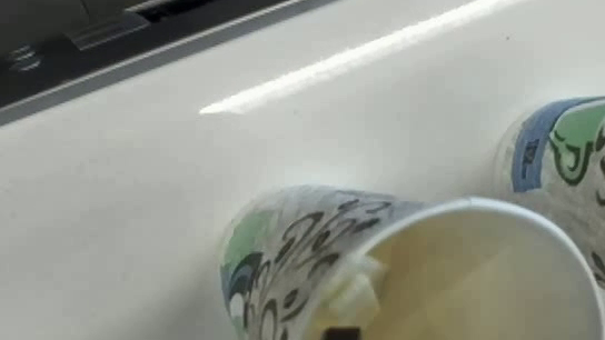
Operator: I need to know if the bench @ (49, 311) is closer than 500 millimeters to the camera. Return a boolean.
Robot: True
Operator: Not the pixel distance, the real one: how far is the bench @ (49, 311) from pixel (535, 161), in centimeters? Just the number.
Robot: 17
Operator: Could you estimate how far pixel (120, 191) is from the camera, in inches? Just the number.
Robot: 11
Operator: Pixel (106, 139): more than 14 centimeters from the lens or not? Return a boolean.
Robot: True
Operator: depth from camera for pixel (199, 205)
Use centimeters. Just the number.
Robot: 28
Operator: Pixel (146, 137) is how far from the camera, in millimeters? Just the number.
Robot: 268
